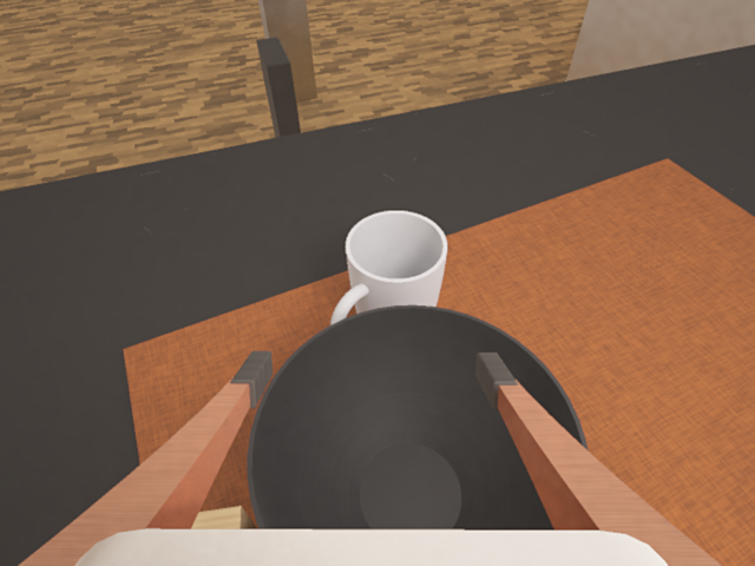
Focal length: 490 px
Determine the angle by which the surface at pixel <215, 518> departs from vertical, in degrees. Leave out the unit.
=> 90
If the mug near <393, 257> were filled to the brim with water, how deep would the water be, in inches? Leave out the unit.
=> 3.5
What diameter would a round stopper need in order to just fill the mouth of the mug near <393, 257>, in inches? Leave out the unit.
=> 2.9
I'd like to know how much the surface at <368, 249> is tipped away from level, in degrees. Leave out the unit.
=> 88
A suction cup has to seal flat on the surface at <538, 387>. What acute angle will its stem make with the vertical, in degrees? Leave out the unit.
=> 80
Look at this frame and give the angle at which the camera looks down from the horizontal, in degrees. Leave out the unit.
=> 49
